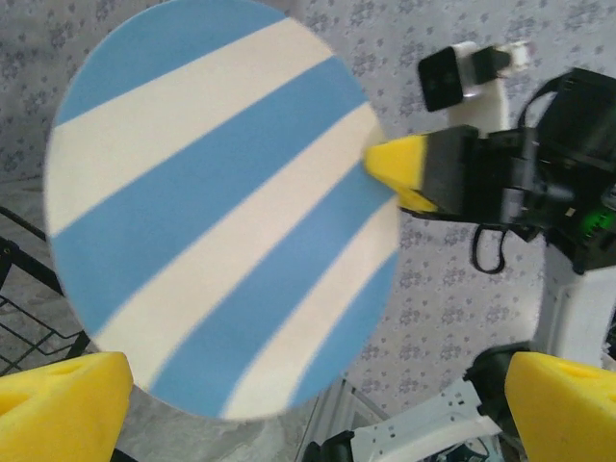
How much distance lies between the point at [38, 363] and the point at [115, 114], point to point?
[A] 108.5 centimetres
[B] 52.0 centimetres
B
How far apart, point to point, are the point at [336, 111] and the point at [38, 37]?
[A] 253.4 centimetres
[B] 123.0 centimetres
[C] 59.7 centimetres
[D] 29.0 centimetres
C
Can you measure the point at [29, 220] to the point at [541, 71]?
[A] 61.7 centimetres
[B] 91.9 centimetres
B
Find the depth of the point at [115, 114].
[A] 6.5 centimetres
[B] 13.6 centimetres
B
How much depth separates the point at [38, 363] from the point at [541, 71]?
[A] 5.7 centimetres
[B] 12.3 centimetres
B
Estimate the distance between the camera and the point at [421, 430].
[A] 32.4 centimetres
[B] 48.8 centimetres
B
